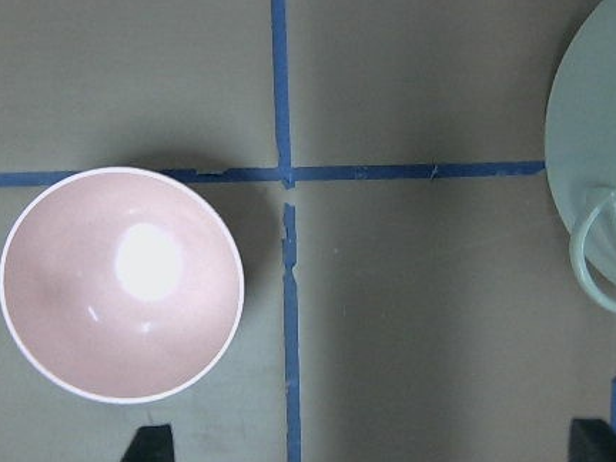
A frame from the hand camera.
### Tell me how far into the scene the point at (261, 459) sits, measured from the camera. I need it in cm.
52.9

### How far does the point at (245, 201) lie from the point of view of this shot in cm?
48.6

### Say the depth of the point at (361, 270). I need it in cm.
50.0

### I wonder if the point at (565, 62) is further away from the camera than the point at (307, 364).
no

